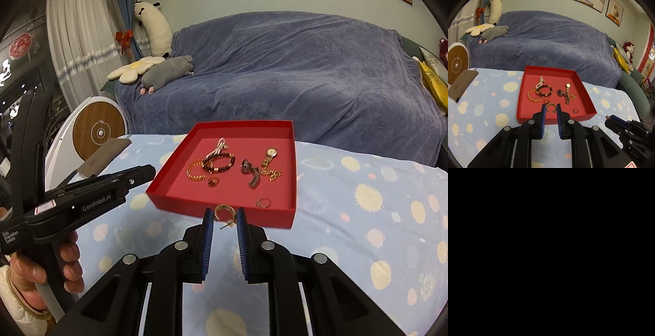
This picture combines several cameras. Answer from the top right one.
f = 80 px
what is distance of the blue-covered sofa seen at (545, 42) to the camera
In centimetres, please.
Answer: Around 80.6 centimeters.
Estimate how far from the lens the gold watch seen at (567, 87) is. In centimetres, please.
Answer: Roughly 34.9 centimeters.
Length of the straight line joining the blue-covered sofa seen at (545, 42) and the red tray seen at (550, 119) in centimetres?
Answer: 84.9 centimeters or so.
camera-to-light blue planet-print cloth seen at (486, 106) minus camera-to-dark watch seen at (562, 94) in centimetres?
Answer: Something like -10.7 centimeters.
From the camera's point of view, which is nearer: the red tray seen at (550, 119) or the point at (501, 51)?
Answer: That's the red tray seen at (550, 119).
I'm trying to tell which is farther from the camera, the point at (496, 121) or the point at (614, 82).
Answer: That's the point at (614, 82).
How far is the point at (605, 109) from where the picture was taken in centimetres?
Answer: Its depth is about 30.9 centimeters.
